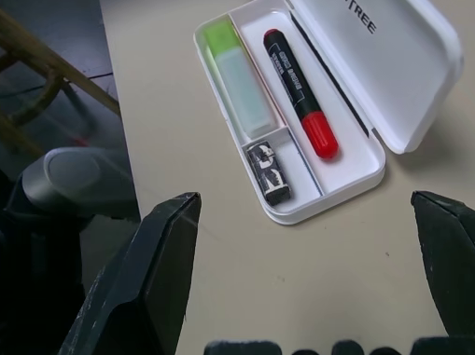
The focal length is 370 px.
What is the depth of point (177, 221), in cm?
10.0
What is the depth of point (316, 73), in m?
0.285
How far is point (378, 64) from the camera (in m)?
0.241
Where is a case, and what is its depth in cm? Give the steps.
Pixel: (379, 54)
Edges: (226, 120), (446, 20)
Size in pixels = √((446 − 226)² + (120 − 20)²) = 242 px
Physical size ≈ 15.9 cm
Depth = focal length × physical size / size in pixels = 370 × 15.9 / 242 = 24.3 cm
